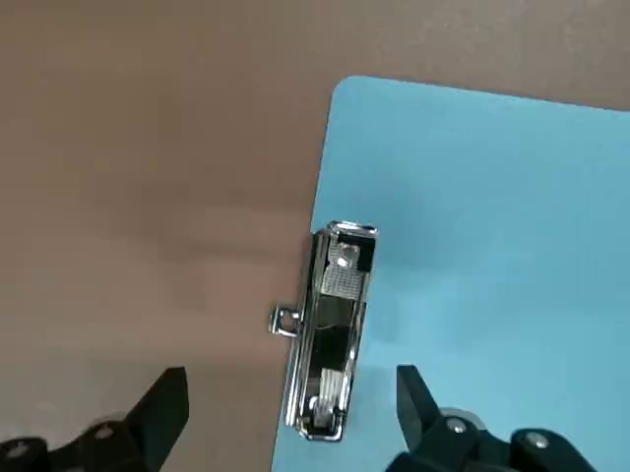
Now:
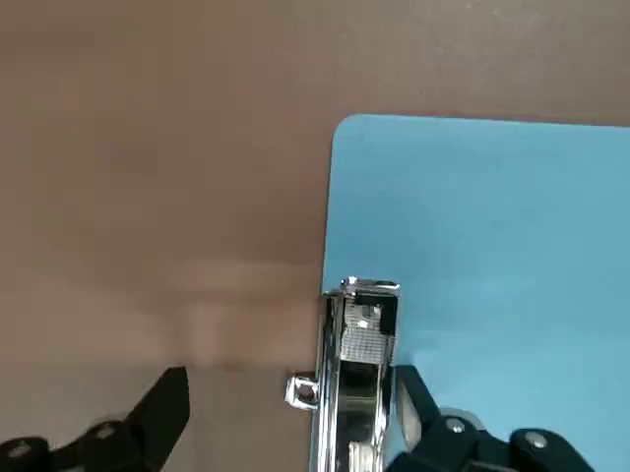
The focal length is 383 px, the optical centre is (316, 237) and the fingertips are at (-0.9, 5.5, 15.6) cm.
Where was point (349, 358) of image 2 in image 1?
[329, 292]
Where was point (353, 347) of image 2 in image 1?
[333, 282]
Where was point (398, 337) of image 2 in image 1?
[372, 278]
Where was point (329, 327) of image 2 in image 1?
[313, 263]
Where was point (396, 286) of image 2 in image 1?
[374, 230]
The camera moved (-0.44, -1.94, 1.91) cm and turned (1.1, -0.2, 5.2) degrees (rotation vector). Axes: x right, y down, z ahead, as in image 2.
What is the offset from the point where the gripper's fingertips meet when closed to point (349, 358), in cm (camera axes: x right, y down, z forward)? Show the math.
Match in image 1: (329, 292)
Lens distortion: small
Without the rotation = (329, 292) rotated by (-1.1, 0.2, -5.2) degrees = (336, 298)
Shift in y = 298 - 358 = -60 px
Pixels from centre = 298 - 237 = 61 px
Depth = (focal length × move down - pixels from centre × move ahead) / shift = (383 × (-1.94) - 61 × 1.91) / (-60) = (-743.02 - 116.51) / (-60) = -859.53 / (-60) = 14.3 cm
Right of the camera = (x - centre x) × depth / focal length = (349 - 316) × 14.3 / 383 = 1.2 cm
Down from the camera = (y - centre y) × depth / focal length = (358 - 237) × 14.3 / 383 = 4.5 cm
From the fingertips = (right, down, depth) - fingertips = (1.2, 4.5, 14.3) - (-0.9, 5.5, 15.6) = (2.1, -1.0, -1.3) cm
Between the fingers? maybe
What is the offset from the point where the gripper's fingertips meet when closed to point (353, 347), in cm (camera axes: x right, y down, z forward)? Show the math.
Match in image 1: (333, 282)
Lens distortion: small
Without the rotation = (333, 282) rotated by (-1.1, 0.2, -5.2) degrees = (339, 288)
Shift in y = 288 - 347 = -59 px
Pixels from centre = 288 - 237 = 51 px
Depth = (focal length × move down - pixels from centre × move ahead) / shift = (383 × (-1.94) - 51 × 1.91) / (-59) = (-743.02 - 97.41) / (-59) = -840.43 / (-59) = 14.2 cm
Right of the camera = (x - centre x) × depth / focal length = (353 - 316) × 14.2 / 383 = 1.4 cm
Down from the camera = (y - centre y) × depth / focal length = (347 - 237) × 14.2 / 383 = 4.1 cm
From the fingertips = (right, down, depth) - fingertips = (1.4, 4.1, 14.2) - (-0.9, 5.5, 15.6) = (2.3, -1.4, -1.4) cm
Between the fingers? maybe
